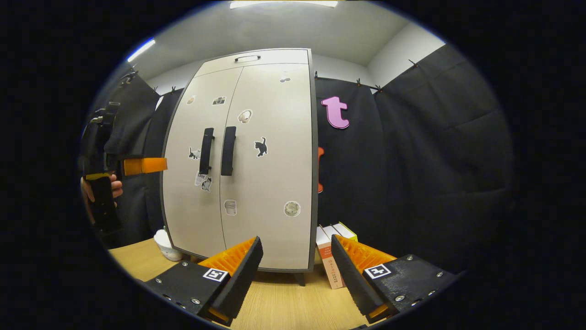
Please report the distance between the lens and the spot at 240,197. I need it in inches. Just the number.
14.8
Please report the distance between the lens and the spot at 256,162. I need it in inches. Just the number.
15.1
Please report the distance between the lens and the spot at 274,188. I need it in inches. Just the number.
14.9
